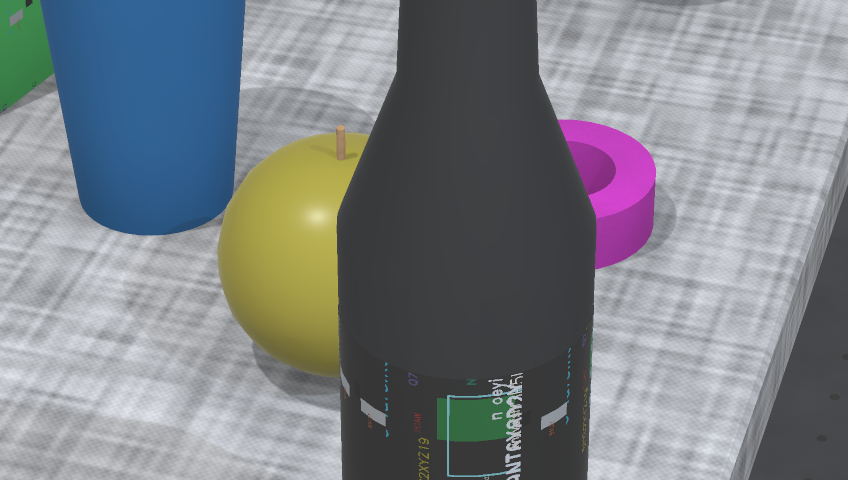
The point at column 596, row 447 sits 830 mm from the camera.
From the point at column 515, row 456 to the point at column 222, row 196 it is 261 mm.
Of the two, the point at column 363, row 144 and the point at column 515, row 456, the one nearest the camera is the point at column 515, row 456.
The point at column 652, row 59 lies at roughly 1000 mm from the camera.
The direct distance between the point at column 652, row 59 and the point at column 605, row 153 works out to 91 mm.
